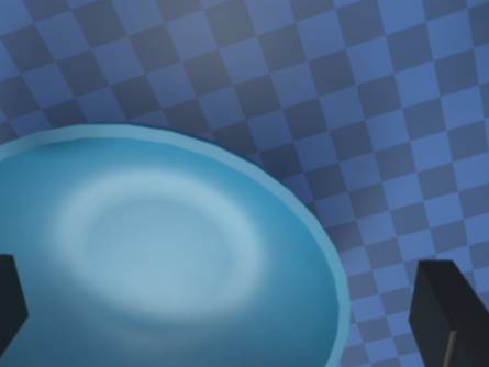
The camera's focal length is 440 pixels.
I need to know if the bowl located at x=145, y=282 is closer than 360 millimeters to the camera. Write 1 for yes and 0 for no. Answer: 1
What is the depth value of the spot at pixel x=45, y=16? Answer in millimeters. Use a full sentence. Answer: From where the picture was taken, the spot at pixel x=45, y=16 is about 114 millimeters away.
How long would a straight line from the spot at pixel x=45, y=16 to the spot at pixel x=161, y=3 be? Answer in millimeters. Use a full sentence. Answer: Going straight from the spot at pixel x=45, y=16 to the spot at pixel x=161, y=3 covers 30 millimeters.
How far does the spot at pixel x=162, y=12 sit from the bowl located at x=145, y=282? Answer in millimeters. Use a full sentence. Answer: The vector from the bowl located at x=145, y=282 to the spot at pixel x=162, y=12 has a length of 86 millimeters.
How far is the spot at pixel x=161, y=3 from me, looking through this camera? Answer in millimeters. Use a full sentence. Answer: In this image, the depth of the spot at pixel x=161, y=3 is roughly 111 millimeters.
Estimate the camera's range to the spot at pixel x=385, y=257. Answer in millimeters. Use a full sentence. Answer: The distance from the camera to the spot at pixel x=385, y=257 is 146 millimeters.
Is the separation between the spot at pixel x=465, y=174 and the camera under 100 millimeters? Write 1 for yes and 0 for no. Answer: 0
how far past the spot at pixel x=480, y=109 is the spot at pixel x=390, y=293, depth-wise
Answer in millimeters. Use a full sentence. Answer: Measured from the camera, the spot at pixel x=390, y=293 sits behind the spot at pixel x=480, y=109 by 35 millimeters.
